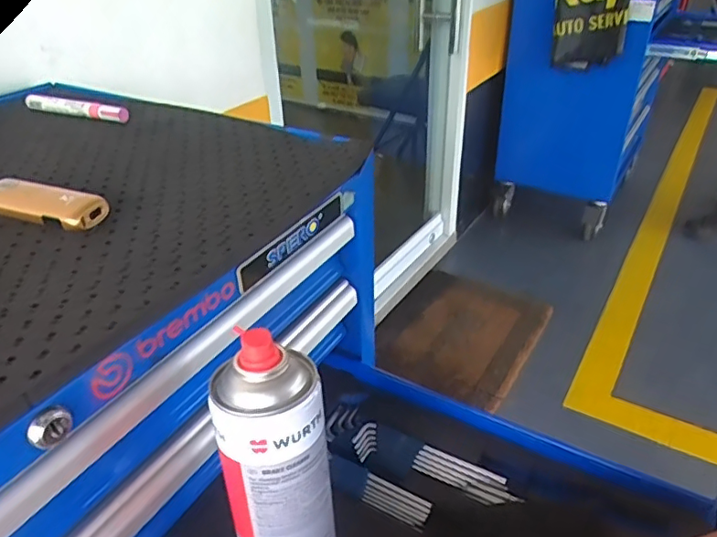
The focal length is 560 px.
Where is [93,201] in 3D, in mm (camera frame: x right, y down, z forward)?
(-188, -48, 395)

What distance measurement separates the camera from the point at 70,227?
0.38m

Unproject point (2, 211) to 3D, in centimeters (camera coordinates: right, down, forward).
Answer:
(-25.4, -4.1, 39.7)

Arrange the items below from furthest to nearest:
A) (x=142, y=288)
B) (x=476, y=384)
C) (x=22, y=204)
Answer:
(x=476, y=384) > (x=22, y=204) > (x=142, y=288)

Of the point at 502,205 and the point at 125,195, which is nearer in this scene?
the point at 125,195

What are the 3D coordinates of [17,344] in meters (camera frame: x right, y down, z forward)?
(-0.178, 0.040, 0.291)

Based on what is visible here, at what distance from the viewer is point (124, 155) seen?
1.639ft

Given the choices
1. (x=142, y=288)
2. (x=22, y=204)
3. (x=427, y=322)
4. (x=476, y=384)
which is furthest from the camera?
(x=427, y=322)

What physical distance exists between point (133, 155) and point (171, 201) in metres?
0.10

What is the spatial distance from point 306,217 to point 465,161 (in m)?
1.73

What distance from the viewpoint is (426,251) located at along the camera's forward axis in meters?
1.99

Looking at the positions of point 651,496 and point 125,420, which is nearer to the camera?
point 125,420

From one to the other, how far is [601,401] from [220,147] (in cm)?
125.8

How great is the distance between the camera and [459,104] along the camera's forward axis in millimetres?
1985

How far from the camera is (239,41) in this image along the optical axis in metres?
1.00

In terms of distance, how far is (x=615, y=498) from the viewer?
47.9 cm

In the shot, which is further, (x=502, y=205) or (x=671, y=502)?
(x=502, y=205)

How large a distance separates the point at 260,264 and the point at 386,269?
166.8 cm

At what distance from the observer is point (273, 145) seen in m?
0.51

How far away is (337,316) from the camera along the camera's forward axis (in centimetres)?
56.9

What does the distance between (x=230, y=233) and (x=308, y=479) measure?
170 mm

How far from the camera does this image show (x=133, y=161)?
1.604ft

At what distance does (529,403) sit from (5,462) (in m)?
1.35
